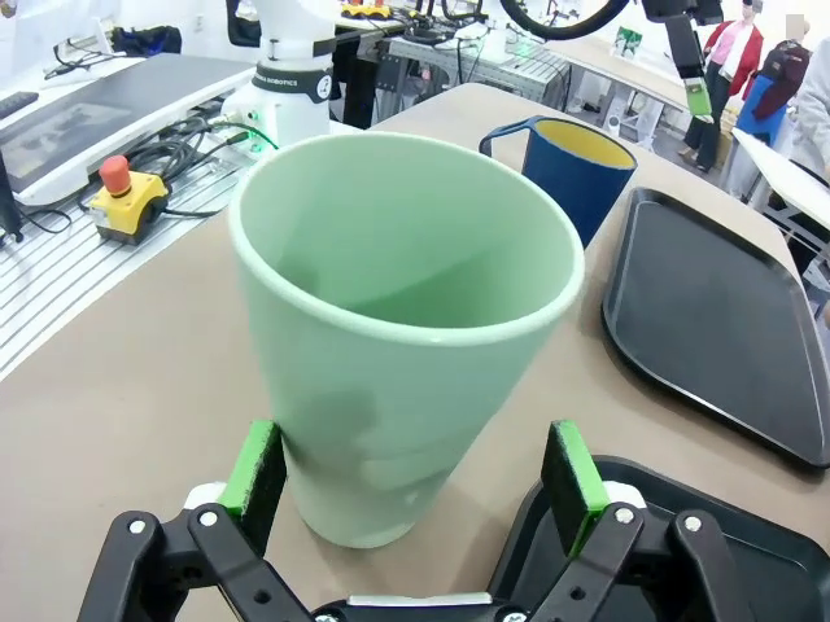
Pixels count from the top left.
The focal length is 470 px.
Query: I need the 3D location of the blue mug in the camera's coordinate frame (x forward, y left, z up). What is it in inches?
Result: [10.6, -3.9, 3.9]
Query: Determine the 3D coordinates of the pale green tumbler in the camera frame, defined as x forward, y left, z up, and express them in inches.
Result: [6.6, 0.1, 0.7]
